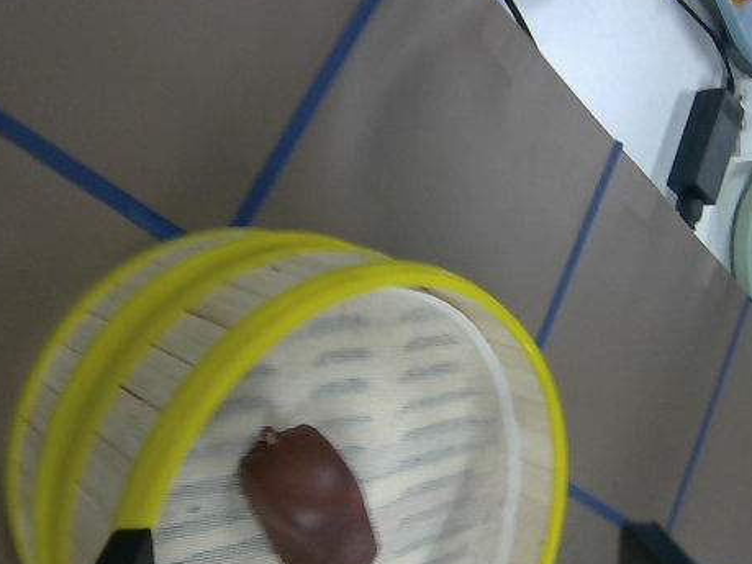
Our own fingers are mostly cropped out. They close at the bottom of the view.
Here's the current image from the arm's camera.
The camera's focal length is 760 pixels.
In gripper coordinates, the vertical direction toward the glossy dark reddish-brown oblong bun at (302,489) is down.
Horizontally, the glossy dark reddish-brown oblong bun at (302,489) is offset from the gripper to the left.
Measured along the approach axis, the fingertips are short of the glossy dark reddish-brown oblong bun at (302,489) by 4.6 in.
